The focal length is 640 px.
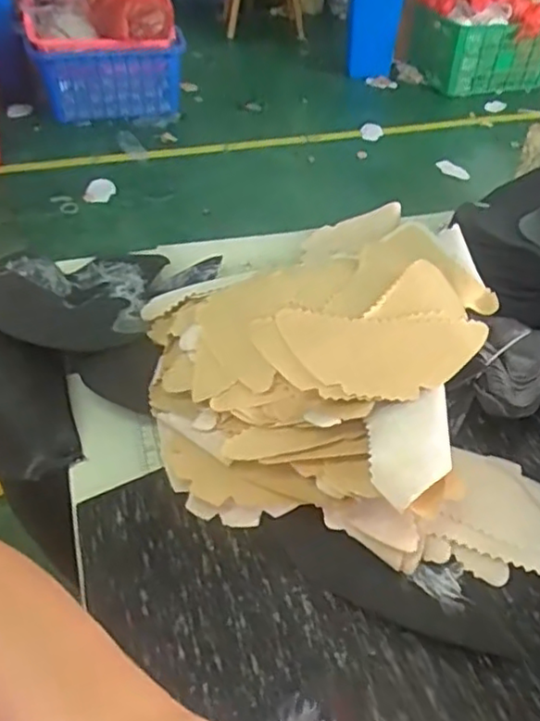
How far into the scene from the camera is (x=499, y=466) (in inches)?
17.45

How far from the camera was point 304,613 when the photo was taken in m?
0.376

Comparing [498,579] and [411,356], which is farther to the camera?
[411,356]

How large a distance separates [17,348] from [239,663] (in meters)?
0.288

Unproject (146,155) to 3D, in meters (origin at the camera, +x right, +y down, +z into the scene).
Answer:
(-0.403, -0.681, 2.166)

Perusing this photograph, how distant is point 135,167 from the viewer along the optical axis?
2076 mm

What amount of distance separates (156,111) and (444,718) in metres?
2.409

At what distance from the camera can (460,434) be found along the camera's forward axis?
465mm

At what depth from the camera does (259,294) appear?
493mm

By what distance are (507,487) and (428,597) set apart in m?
0.104

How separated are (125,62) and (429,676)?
7.462 feet

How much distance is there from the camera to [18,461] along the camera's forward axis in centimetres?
46.1

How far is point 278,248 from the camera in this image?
2.083 feet

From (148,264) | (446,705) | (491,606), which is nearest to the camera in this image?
(446,705)

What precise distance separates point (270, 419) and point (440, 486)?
12.7 centimetres

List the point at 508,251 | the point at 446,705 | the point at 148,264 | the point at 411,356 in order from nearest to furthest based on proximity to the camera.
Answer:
the point at 446,705
the point at 411,356
the point at 508,251
the point at 148,264

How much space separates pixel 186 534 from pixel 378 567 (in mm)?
123

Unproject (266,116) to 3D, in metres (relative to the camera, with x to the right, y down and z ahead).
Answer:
(-0.010, -1.034, 2.714)

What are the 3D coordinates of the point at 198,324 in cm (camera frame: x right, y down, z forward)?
(-5.3, -2.7, 49.5)

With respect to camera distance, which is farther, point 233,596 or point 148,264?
point 148,264

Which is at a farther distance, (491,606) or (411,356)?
(411,356)

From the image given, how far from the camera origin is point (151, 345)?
20.71 inches

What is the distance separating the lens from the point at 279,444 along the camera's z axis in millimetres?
423
